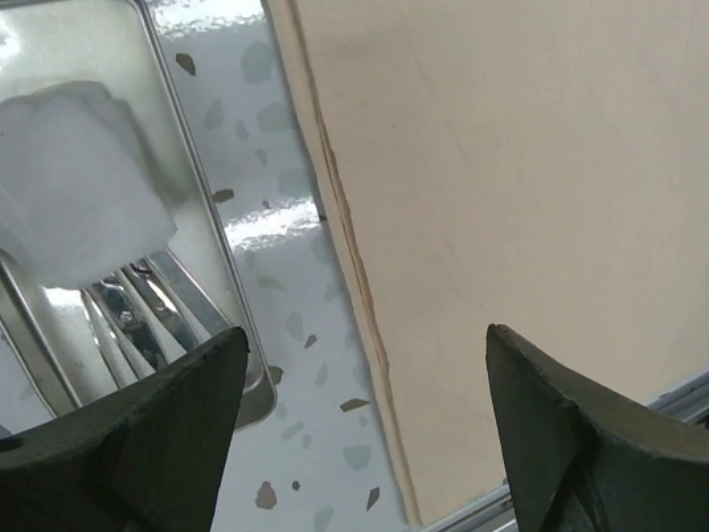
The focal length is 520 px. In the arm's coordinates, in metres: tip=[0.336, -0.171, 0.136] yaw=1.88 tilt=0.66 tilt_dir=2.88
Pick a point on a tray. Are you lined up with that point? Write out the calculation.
Tray: at (41, 32)
Going straight down, the gripper lands at: (280, 228)
Offset right in the picture ≈ -0.087 m
Offset up in the picture ≈ 0.087 m
Picture right, in the arm's axes = (cos(yaw), sin(yaw)) = (cos(1.88), sin(1.88)) = (-0.304, 0.953)
Picture up, in the arm's axes = (-sin(yaw), cos(yaw)) = (-0.953, -0.304)
Move = offset right * picture right + offset up * picture up = -0.087 * (-0.304, 0.953) + 0.087 * (-0.953, -0.304) = (-0.056, -0.109) m
New position = tip + move = (0.336, -0.171) + (-0.056, -0.109) = (0.280, -0.280) m
Distance to move = sqrt((-0.056)^2 + (-0.109)^2) = 0.123 m
Lined up (within 0.02 m)? 0.123 >= 0.02, so no
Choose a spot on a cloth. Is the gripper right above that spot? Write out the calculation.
Cloth: at (60, 193)
Going straight down, the gripper lands at: (280, 228)
Offset right in the picture ≈ -0.086 m
Offset up in the picture ≈ 0.030 m
Picture right, in the arm's axes = (cos(yaw), sin(yaw)) = (cos(1.88), sin(1.88)) = (-0.304, 0.953)
Picture up, in the arm's axes = (-sin(yaw), cos(yaw)) = (-0.953, -0.304)
Move = offset right * picture right + offset up * picture up = -0.086 * (-0.304, 0.953) + 0.030 * (-0.953, -0.304) = (-0.002, -0.091) m
New position = tip + move = (0.336, -0.171) + (-0.002, -0.091) = (0.334, -0.262) m
Distance to move = sqrt((-0.002)^2 + (-0.091)^2) = 0.091 m
Lined up (within 0.02 m)? 0.091 >= 0.02, so no
